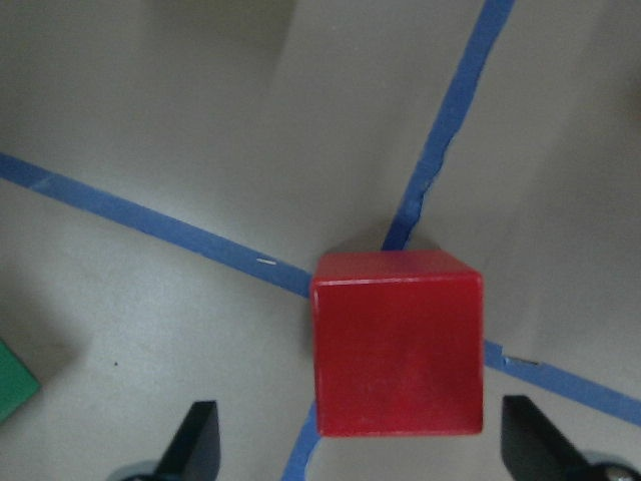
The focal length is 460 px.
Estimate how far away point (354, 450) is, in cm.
19.1
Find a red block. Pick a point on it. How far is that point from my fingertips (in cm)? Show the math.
Where the fingertips would meet: at (357, 411), depth ≈ 16.0 cm
Red block: at (399, 315), depth ≈ 13.5 cm
Ahead = object depth - fingertip depth = 13.5 - 16.0 = -2.5 cm
Right of the fingertips ≈ 1.0 cm
Down from the fingertips ≈ -3.7 cm
Straight-line distance = √(ahead² + right² + down²) = √((-2.5)² + 1.0² + (-3.7)²) = 4.6 cm
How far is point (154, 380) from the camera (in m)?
0.191
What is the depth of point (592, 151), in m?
0.170
